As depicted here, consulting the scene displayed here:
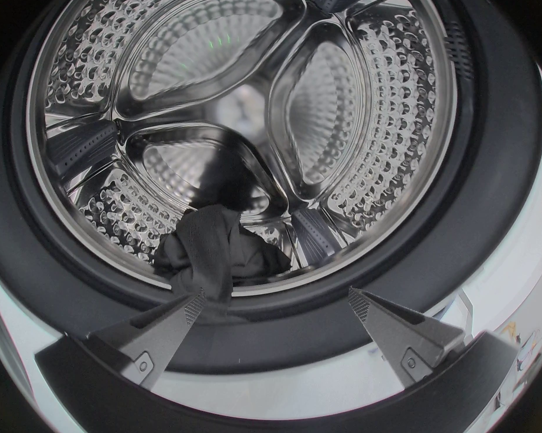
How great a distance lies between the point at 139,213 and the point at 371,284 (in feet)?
1.166

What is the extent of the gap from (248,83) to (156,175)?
26.0cm

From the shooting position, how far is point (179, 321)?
6.7 cm

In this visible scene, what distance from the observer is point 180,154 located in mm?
252

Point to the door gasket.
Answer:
(503, 195)

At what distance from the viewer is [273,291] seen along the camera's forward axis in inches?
5.55

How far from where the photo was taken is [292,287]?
0.465ft

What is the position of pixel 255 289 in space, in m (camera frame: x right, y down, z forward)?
(-0.015, 0.073, 0.143)

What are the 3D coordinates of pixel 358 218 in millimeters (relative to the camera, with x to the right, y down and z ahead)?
(163, 4, 260)

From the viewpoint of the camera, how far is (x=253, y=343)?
10.4 centimetres

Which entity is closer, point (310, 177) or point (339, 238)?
point (339, 238)

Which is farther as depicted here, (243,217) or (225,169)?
(243,217)

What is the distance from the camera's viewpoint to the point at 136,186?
0.244 meters

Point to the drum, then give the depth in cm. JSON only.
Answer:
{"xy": [345, 137], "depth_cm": 29.3}

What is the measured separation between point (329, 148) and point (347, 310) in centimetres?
30.9

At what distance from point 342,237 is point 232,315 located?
8.96 inches

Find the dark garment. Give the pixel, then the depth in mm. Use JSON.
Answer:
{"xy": [209, 255], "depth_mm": 137}

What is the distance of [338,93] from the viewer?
230 millimetres

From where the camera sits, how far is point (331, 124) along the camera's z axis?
271mm

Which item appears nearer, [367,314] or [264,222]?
[367,314]
